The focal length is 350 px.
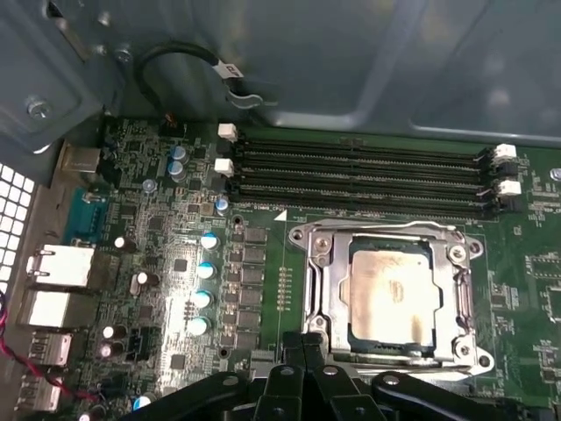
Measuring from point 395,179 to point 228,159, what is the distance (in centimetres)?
9.2

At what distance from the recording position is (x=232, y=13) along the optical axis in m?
0.13

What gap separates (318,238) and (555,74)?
125 millimetres

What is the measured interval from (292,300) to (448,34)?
13.2 centimetres

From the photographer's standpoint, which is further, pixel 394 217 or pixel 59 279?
pixel 394 217

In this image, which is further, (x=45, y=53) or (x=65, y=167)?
(x=65, y=167)

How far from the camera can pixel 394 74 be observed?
15.6 centimetres

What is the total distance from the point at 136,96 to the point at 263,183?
0.260 ft

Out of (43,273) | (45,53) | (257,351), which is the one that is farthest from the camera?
(257,351)

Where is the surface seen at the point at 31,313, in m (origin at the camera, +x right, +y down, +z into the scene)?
(-0.103, 0.041, 0.143)

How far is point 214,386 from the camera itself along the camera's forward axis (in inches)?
3.95

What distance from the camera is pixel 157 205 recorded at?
0.19 m

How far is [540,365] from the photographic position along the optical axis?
0.17 metres

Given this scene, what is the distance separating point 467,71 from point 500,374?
143 millimetres

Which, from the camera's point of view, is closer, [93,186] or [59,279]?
[59,279]

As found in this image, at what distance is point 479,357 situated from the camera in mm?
167

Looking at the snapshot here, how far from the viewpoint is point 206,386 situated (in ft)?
0.33

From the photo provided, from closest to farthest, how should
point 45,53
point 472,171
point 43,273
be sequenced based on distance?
point 45,53
point 43,273
point 472,171

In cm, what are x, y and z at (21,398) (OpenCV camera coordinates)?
(-10.8, 7.7, 14.5)

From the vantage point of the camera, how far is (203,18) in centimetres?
13.5

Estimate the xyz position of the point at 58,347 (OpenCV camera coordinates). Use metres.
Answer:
(-0.097, 0.059, 0.151)

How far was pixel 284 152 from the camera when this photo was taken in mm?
193

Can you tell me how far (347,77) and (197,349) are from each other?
148 mm
